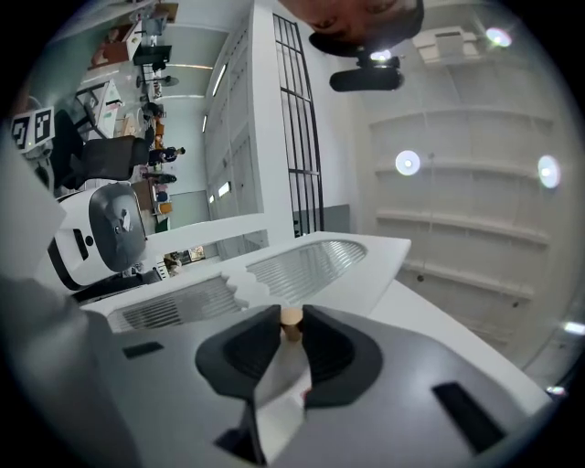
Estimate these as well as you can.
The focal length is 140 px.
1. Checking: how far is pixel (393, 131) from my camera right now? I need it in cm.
Roughly 248.4 centimetres from the viewpoint.
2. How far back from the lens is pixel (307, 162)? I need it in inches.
Estimated at 91.3 inches.
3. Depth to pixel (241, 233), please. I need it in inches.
Depth: 63.9 inches.
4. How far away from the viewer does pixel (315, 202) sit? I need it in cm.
About 258.6 centimetres from the camera.
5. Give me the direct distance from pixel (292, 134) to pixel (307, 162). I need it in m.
It's about 0.543 metres.
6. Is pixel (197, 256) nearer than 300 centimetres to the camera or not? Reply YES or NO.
NO
